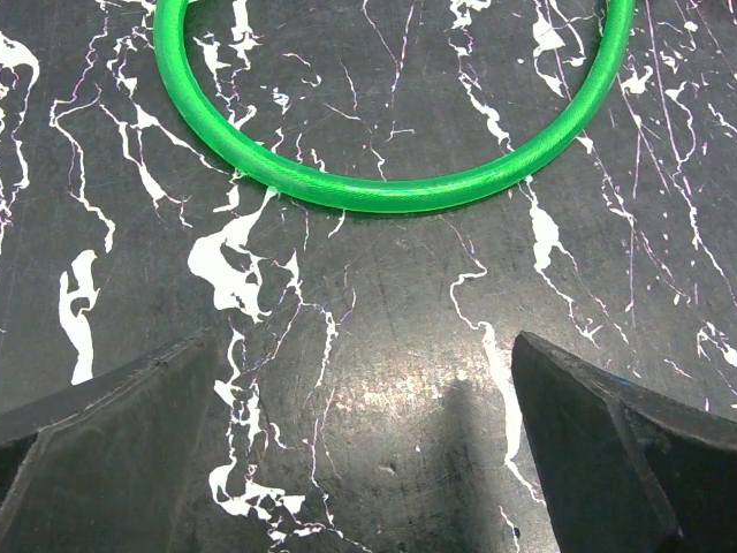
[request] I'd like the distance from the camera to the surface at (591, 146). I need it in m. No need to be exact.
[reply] 0.22m.
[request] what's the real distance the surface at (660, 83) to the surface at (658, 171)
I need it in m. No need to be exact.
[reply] 0.05m.
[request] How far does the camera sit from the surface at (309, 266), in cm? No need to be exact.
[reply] 19cm.
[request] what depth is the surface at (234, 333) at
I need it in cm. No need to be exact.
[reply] 18cm.
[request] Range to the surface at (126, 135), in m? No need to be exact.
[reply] 0.20m.
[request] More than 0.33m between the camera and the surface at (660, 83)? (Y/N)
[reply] N.
